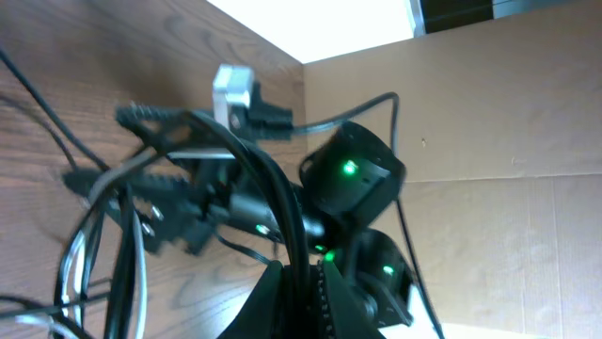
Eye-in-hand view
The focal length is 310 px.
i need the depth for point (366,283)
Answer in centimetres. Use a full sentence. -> The estimated depth of point (366,283) from the camera is 24.8 centimeters.
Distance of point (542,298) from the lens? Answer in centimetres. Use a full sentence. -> The camera sees point (542,298) at a depth of 75.3 centimeters.
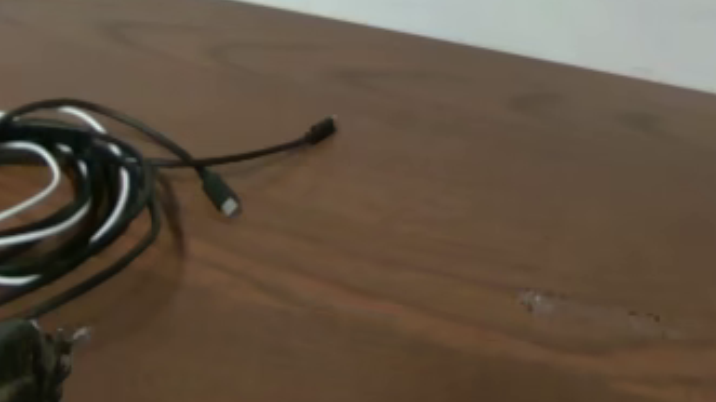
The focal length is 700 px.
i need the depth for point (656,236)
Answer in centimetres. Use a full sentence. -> The estimated depth of point (656,236) from the camera is 40.3 centimeters.
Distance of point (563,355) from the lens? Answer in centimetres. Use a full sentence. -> The camera sees point (563,355) at a depth of 32.6 centimeters.
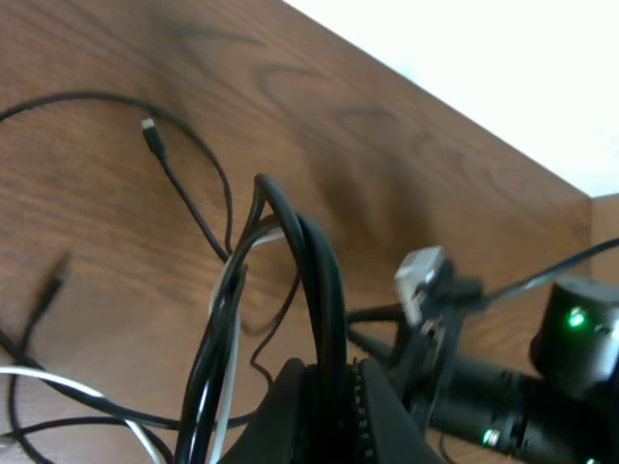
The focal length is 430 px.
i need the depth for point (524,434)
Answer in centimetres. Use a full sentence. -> The estimated depth of point (524,434) from the camera is 26.3 centimeters.
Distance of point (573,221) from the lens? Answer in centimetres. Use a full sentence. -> The camera sees point (573,221) at a depth of 84.2 centimeters.
